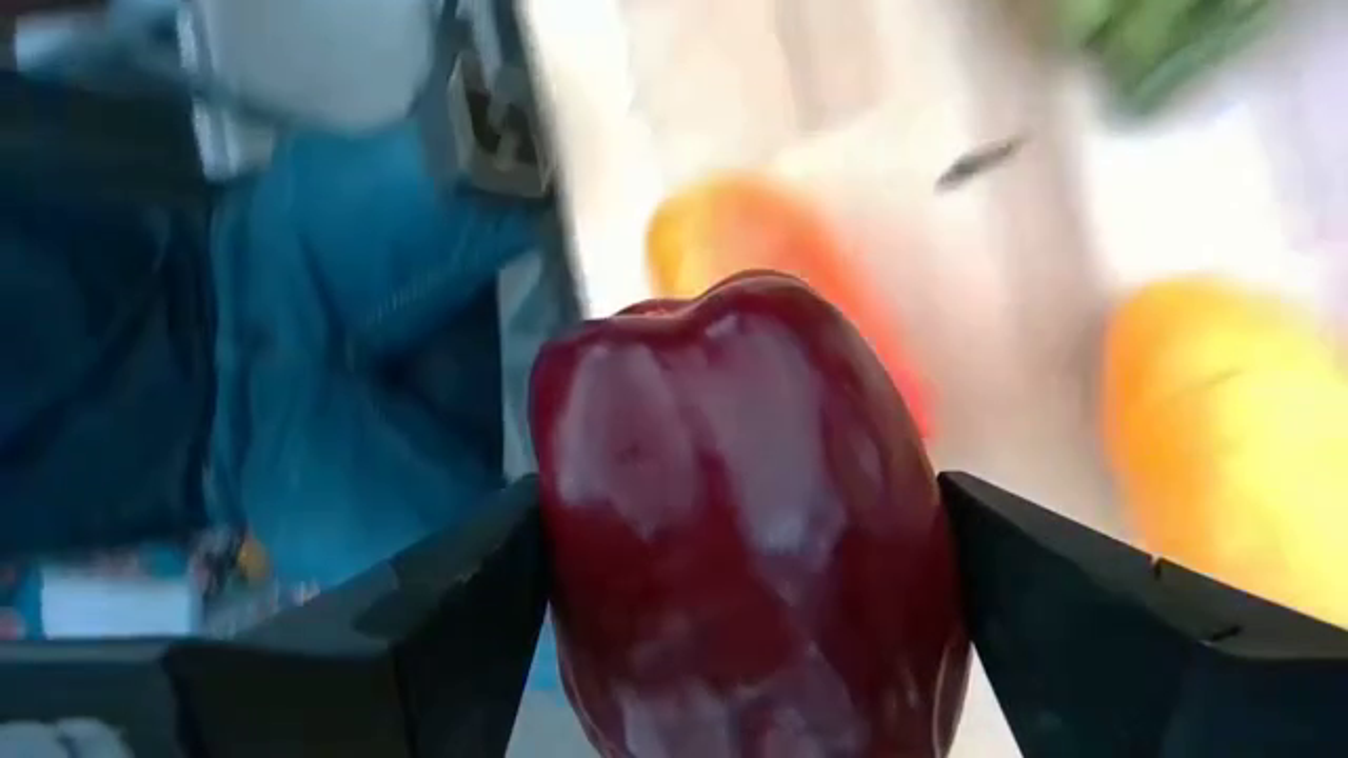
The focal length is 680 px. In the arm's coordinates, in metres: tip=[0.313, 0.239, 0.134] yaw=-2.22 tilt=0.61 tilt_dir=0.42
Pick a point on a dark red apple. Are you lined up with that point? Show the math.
Dark red apple: pixel (736, 527)
Where the gripper would land if it went straight down: (742, 497)
Gap right in the image ≈ 0.012 m
Gap up in the image ≈ 0.003 m
Image right, in the arm's axes = (cos(yaw), sin(yaw)) = (cos(-2.22), sin(-2.22)) = (-0.605, -0.797)
Image up, in the arm's axes = (-sin(yaw), cos(yaw)) = (0.797, -0.605)
Move = gap right × image right + gap up × image up = 0.012 × (-0.605, -0.797) + 0.003 × (0.797, -0.605) = (-0.005, -0.011) m
Target = tip + move = (0.313, 0.239) + (-0.005, -0.011) = (0.308, 0.228) m
Distance to move = √((-0.005)² + (-0.011)²) = 0.012 m
Lined up (within 0.02 m)? 0.012 < 0.02, so yes
